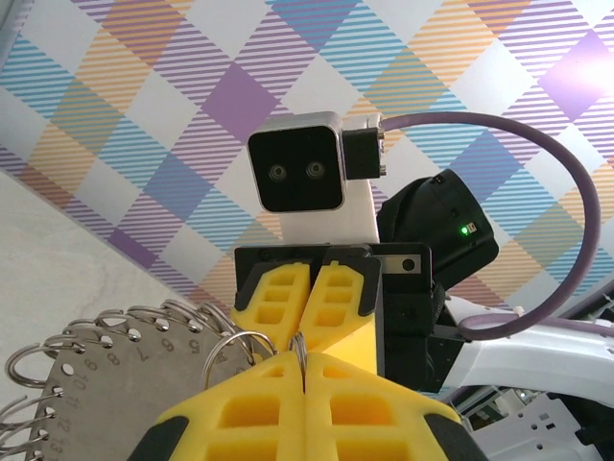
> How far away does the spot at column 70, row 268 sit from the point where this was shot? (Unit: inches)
20.3 in
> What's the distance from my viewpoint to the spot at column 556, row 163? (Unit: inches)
22.9 in
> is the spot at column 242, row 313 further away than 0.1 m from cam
Yep
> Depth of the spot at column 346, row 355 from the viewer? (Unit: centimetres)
11.9 cm
